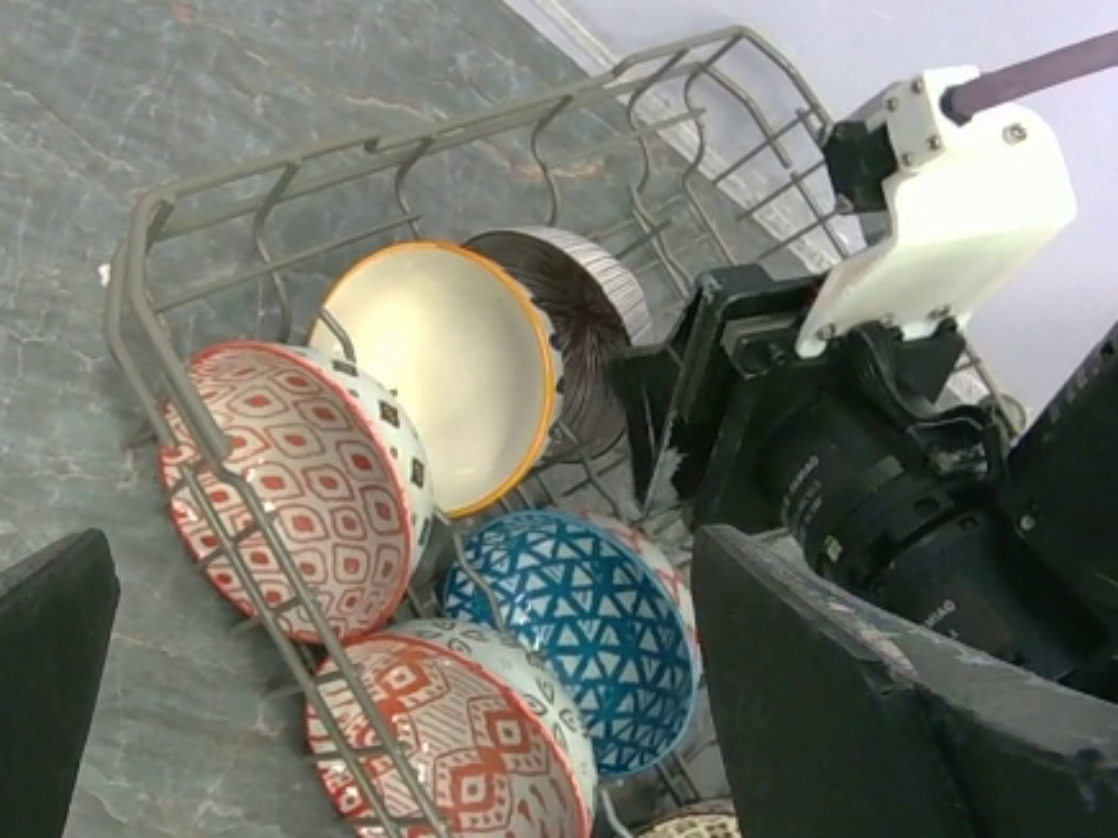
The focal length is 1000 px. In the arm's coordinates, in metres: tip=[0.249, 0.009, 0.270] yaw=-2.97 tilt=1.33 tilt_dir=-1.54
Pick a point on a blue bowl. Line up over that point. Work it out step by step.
Blue bowl: pixel (570, 590)
Spot straight below the gripper: (44, 732)
Error right in the picture ≈ 0.176 m
Error up in the picture ≈ 0.053 m
Picture right, in the arm's axes = (cos(yaw), sin(yaw)) = (cos(-2.97), sin(-2.97)) = (-0.985, -0.171)
Picture up, in the arm's axes = (-sin(yaw), cos(yaw)) = (0.171, -0.985)
Move = error right × picture right + error up × picture up = 0.176 × (-0.985, -0.171) + 0.053 × (0.171, -0.985) = (-0.164, -0.082) m
Goal = tip + move = (0.249, 0.009) + (-0.164, -0.082) = (0.085, -0.073) m
Length of the move = √((-0.164)² + (-0.082)²) = 0.183 m
Lined up before the move (within 0.02 m)? 0.183 ≥ 0.02, so no
